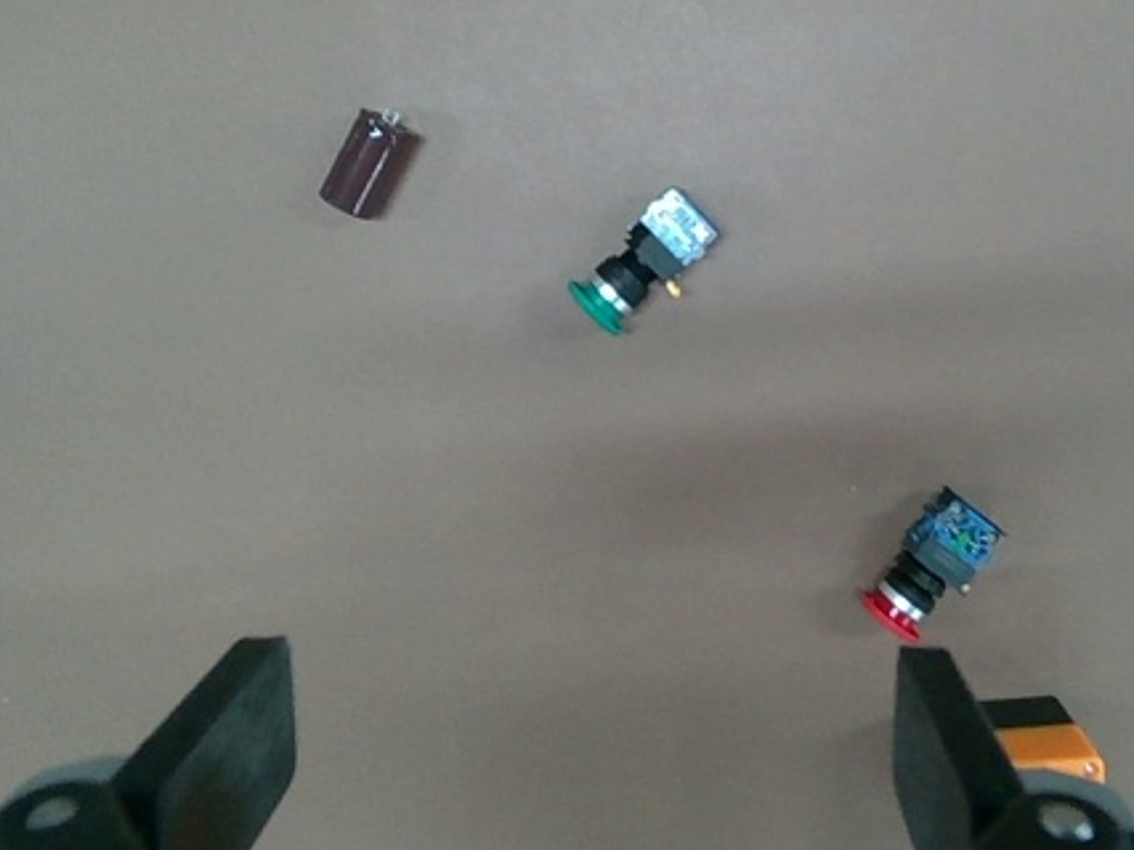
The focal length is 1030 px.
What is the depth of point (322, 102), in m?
0.543
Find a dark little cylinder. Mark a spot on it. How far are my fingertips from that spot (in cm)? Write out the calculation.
Where the fingertips would meet: pixel (603, 667), depth ≈ 16.4 cm
Dark little cylinder: pixel (373, 163), depth ≈ 52.3 cm
Ahead = object depth − fingertip depth = 52.3 − 16.4 = 35.9 cm
Right of the fingertips ≈ -14.1 cm
Down from the fingertips ≈ -12.6 cm
Distance = √(ahead² + right² + down²) = √(35.9² + (-14.1)² + (-12.6)²) = 40.6 cm
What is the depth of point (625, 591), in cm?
57.0
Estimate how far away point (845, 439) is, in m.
0.556
